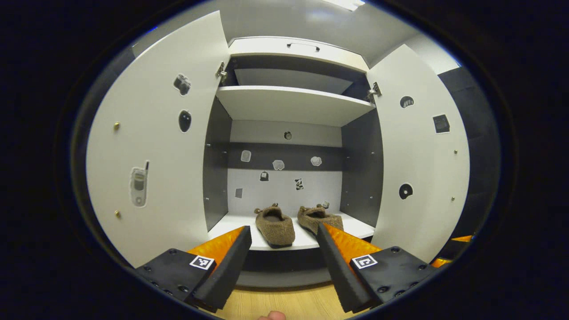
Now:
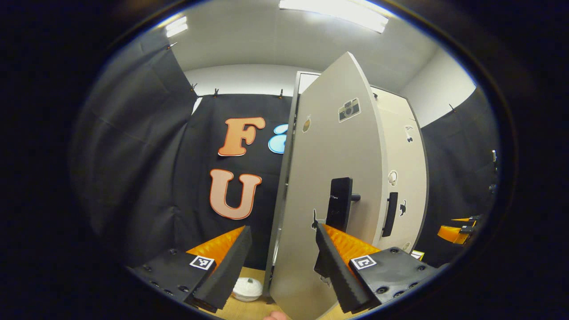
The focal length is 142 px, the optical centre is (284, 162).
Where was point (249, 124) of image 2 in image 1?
hidden
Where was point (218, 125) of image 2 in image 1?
hidden
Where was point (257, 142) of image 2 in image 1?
hidden
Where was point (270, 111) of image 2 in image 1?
hidden
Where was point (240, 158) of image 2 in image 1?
hidden
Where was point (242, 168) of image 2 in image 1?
hidden
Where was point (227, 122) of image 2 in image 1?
hidden
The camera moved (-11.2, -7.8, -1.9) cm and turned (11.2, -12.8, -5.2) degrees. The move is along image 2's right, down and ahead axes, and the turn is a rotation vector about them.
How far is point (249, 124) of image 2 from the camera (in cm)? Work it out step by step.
Same point in image 1: hidden, so can't triangulate
Depth ≈ 100.9 cm
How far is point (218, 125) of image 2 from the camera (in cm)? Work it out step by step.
Same point in image 1: hidden, so can't triangulate
Depth ≈ 103.1 cm
